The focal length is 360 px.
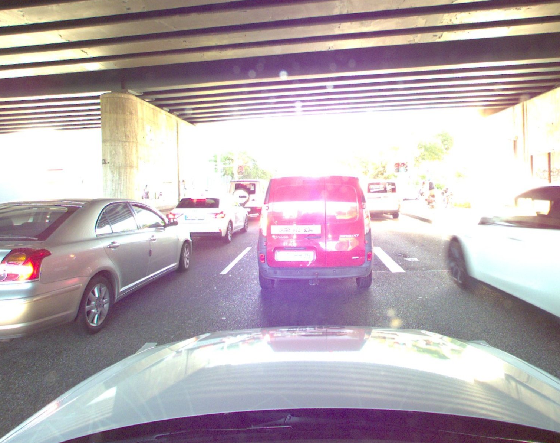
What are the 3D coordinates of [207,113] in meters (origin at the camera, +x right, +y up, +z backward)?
(-3.58, 5.38, -17.95)

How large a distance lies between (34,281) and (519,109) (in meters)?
16.5

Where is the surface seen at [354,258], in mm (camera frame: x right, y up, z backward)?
(1101, -521, -5197)

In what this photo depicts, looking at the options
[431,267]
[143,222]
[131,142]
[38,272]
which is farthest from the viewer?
[131,142]

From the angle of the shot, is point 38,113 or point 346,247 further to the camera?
point 38,113

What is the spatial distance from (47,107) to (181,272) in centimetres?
1419

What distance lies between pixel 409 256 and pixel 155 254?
5.21 meters

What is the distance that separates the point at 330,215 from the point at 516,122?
1329 cm

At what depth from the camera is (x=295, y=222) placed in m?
5.22

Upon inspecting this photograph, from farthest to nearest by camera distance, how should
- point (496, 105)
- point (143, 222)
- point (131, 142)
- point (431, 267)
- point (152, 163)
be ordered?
point (496, 105) > point (152, 163) > point (131, 142) > point (431, 267) > point (143, 222)

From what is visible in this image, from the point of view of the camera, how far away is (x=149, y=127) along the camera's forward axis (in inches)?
558

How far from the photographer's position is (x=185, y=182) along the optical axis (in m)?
17.9

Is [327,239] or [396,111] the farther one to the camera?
[396,111]

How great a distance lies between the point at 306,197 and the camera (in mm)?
5180

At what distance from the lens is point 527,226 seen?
399 cm

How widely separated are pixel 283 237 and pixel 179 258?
2.33 meters

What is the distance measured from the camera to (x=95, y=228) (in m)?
4.30

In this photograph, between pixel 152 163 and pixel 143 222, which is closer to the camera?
pixel 143 222

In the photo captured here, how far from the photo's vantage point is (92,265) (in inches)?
162

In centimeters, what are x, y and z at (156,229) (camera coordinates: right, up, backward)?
(-195, -10, -601)

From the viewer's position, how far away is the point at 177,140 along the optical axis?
17032 millimetres

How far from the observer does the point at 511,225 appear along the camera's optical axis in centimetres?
422

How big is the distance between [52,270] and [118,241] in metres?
1.04
